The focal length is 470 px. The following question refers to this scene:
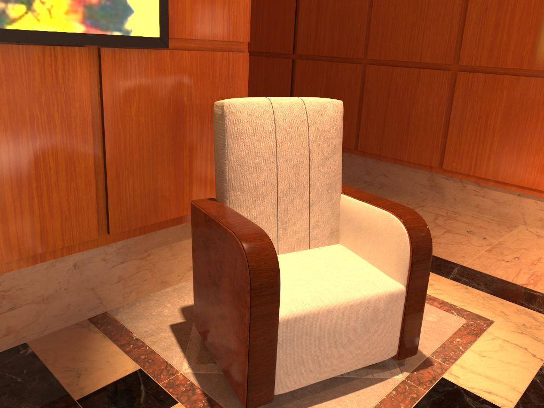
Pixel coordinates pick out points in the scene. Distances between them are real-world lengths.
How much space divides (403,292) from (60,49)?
149 centimetres

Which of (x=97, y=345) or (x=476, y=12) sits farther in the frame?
(x=476, y=12)

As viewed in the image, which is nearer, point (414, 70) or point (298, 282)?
point (298, 282)

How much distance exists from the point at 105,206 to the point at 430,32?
111 inches

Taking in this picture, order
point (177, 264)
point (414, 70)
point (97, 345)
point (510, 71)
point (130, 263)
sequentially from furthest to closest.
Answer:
point (414, 70) → point (510, 71) → point (177, 264) → point (130, 263) → point (97, 345)

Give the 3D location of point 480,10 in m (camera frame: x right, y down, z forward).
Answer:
(1.48, -1.37, 3.30)

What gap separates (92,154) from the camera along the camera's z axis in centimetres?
183

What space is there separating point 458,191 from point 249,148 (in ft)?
8.29

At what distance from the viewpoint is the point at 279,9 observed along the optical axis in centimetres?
454

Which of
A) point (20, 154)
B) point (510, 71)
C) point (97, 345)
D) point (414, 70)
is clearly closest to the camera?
point (20, 154)

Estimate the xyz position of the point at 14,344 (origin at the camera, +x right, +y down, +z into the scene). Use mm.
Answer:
(-991, 538, 1842)

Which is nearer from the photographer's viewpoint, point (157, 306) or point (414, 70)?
point (157, 306)

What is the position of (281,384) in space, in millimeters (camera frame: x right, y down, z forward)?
(31, 588, 1572)

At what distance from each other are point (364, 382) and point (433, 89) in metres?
2.61

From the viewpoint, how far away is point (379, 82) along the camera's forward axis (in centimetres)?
396

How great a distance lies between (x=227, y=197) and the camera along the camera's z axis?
178 centimetres

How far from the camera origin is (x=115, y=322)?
2030 mm

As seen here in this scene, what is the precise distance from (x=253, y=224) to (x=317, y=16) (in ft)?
10.8

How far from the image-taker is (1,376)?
1688 millimetres

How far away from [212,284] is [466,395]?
99cm

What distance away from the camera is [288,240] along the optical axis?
189cm

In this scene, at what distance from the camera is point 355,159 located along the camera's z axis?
14.3 feet

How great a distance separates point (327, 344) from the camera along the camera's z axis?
5.24 ft
